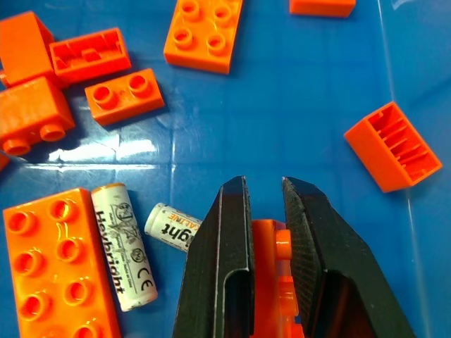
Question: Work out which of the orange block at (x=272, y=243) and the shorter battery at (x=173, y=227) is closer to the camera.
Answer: the orange block

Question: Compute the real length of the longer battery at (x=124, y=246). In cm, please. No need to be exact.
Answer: ~5 centimeters

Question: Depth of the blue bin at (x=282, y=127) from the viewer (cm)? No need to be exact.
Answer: ~13 centimeters

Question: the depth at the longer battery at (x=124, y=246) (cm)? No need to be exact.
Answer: ~11 centimeters

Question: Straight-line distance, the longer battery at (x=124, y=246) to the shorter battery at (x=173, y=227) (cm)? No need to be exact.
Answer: ~2 centimeters

